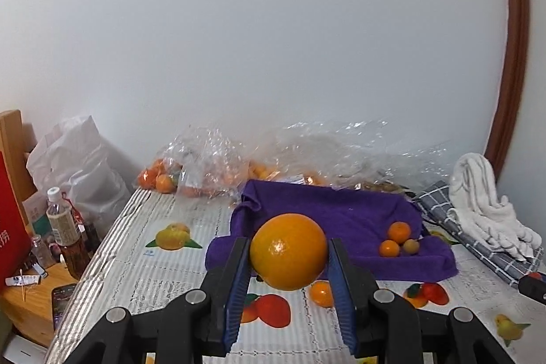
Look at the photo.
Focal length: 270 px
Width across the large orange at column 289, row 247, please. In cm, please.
Somewhere near 3.3 centimeters.

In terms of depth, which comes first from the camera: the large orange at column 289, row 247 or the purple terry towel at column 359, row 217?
Going with the large orange.

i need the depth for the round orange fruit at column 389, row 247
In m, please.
The camera is 0.395 meters from the round orange fruit at column 389, row 247.

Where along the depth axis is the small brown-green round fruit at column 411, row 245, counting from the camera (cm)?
The depth is 41.1 centimeters.

